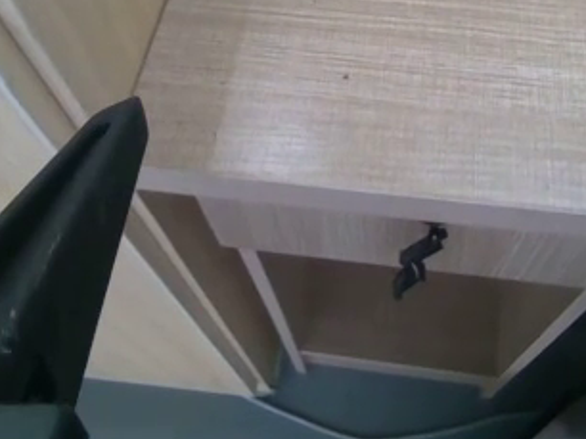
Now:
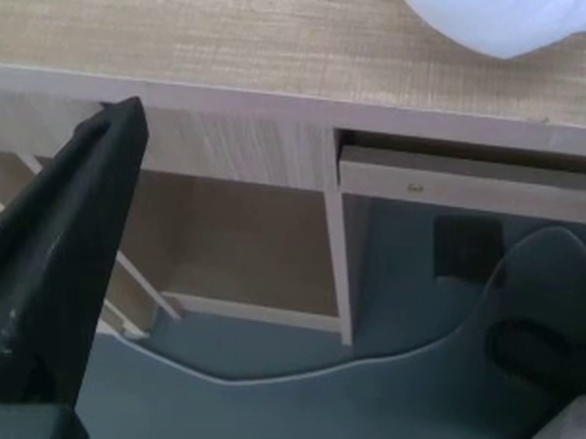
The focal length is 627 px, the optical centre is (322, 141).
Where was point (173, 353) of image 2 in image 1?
[301, 412]
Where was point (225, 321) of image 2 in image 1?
[352, 375]
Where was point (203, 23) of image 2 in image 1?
[567, 134]
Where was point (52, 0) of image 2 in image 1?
[377, 105]
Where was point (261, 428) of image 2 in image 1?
out of view
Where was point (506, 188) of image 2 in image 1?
out of view
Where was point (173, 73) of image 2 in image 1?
[555, 199]
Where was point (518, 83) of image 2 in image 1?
out of view
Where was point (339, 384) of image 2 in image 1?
out of view
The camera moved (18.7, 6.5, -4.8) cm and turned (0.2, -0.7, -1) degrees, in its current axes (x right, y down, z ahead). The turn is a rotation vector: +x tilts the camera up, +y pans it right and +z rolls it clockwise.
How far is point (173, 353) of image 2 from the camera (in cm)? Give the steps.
In image 1: (301, 412)
Lens distortion: small
Without the rotation = (301, 412) rotated by (-0.2, 0.7, 1) degrees = (304, 414)
Parallax in x = 304 - 173 = 131 px
Pixels from centre = 304 - 322 = -18 px
Depth = (focal length * move right - pixels from centre * move ahead) / parallax = (627 * 18.7 - (-18) * (-4.8)) / 131 = (11724.9 - 86.4) / 131 = 11638.5 / 131 = 88.8 cm
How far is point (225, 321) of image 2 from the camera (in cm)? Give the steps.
In image 1: (352, 375)
Lens distortion: small
Without the rotation = (352, 375) rotated by (-0.2, 0.7, 1) degrees = (356, 378)
Parallax in x = 356 - 225 = 131 px
Pixels from centre = 356 - 322 = 34 px
Depth = (focal length * move right - pixels from centre * move ahead) / parallax = (627 * 18.7 - 34 * (-4.8)) / 131 = (11724.9 - (-163.2)) / 131 = 11888.1 / 131 = 90.7 cm
